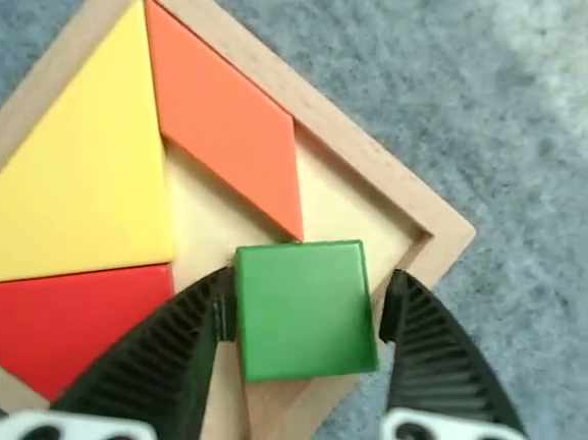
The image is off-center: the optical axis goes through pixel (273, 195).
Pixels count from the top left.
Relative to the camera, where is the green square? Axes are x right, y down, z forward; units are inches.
(0.3, 1.1, 4.7)
